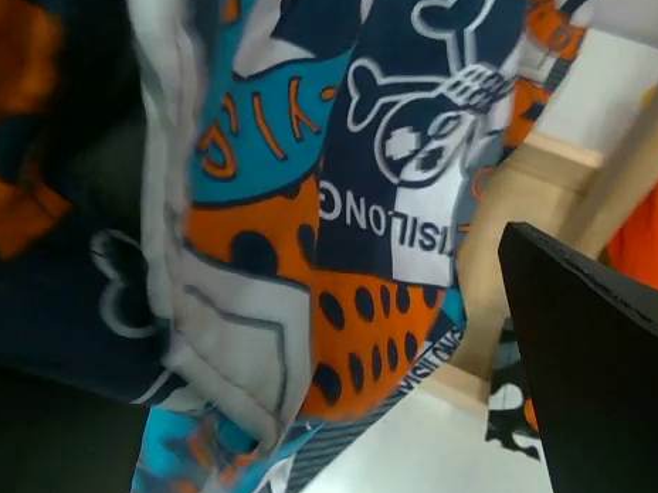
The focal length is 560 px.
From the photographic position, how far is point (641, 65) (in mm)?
565

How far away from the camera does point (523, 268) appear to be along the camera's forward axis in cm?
13.0

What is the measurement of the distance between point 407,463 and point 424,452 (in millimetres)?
16

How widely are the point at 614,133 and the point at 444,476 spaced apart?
0.419 m

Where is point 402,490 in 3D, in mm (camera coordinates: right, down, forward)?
(56, 189, 433)

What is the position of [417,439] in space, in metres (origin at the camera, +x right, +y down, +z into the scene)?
(0.071, 0.155, 0.449)

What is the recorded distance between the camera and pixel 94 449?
100 millimetres

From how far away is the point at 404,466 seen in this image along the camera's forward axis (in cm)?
44.1

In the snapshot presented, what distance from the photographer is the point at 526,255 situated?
0.128 meters

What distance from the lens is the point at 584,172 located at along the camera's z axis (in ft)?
1.512

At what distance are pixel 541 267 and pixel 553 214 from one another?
0.417 metres

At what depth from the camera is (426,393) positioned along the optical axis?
0.467 metres

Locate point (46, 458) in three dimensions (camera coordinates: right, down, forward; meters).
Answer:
(-0.043, 0.032, 0.085)

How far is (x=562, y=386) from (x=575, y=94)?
62.0 centimetres

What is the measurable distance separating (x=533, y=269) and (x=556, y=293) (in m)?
0.013

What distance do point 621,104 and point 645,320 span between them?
2.078 feet

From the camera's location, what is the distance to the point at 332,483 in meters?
0.440

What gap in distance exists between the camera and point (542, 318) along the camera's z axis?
119 millimetres
